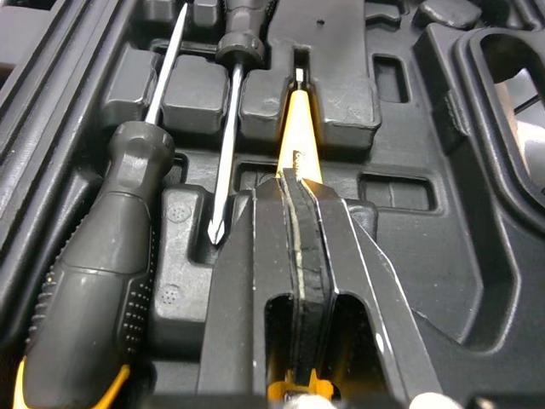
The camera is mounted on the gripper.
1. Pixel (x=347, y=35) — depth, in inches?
5.5in
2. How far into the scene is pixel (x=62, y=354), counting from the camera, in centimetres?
7.2cm
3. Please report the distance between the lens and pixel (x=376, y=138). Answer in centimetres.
13.3cm
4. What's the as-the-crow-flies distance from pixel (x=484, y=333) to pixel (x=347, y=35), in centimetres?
12.1cm
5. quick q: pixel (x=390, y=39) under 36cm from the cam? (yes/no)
Yes
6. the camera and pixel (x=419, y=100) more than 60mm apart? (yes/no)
Yes
